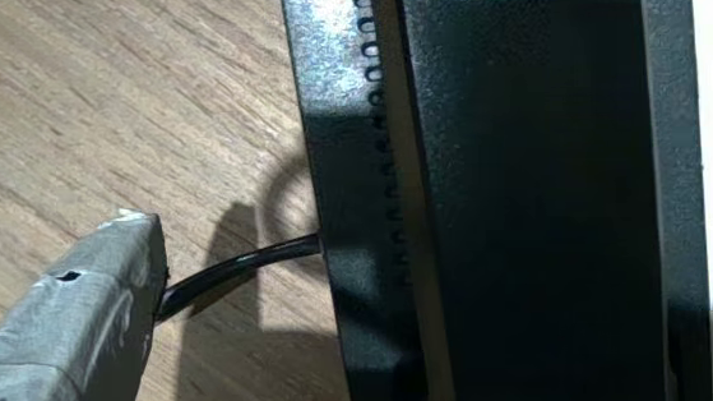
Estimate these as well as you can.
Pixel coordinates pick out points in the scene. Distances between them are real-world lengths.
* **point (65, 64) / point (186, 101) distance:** 0.031 m
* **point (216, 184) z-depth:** 0.204 m
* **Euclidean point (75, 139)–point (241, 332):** 0.062 m
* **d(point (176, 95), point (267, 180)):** 0.030 m
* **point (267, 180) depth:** 0.202 m
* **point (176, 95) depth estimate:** 0.206 m
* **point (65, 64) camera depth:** 0.208 m
